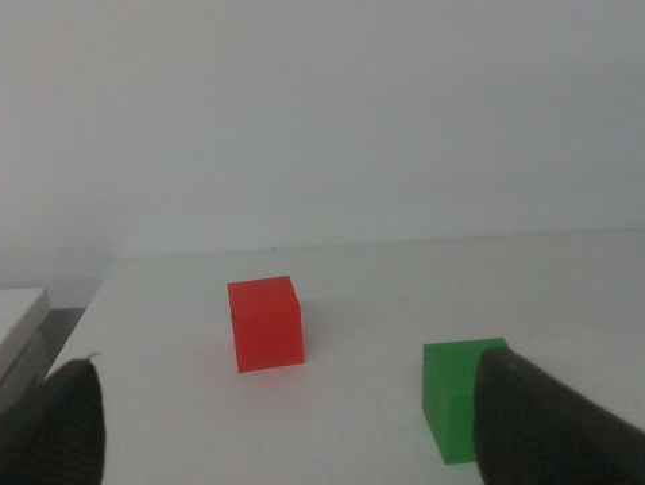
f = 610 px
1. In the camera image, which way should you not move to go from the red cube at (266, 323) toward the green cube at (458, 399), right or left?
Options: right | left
left
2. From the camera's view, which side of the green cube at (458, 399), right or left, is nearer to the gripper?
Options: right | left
left
